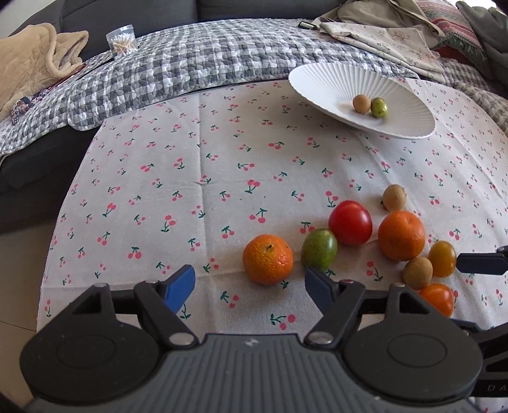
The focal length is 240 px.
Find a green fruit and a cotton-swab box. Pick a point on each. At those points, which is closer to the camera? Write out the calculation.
Green fruit: at (318, 247), depth ≈ 16.8 cm
Cotton-swab box: at (121, 40), depth ≈ 40.1 cm
Compare the depths: 16.8 < 40.1
Closer: green fruit
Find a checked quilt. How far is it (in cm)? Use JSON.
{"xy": [222, 60], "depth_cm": 35.2}
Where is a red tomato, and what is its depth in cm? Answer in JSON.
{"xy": [350, 222], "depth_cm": 17.3}
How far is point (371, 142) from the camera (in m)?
0.267
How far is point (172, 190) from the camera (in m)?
0.236
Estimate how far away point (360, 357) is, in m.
0.048
